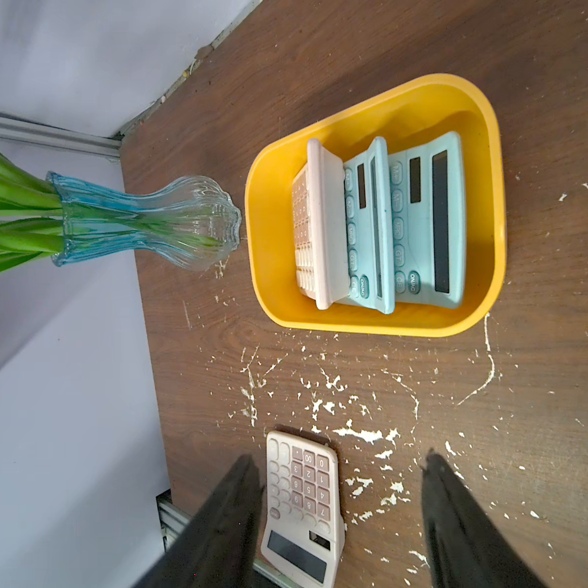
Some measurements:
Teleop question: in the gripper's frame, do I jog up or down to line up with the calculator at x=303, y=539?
down
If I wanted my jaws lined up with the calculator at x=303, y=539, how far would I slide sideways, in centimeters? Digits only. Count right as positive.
-4.1
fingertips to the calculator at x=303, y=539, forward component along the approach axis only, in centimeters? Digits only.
16.8
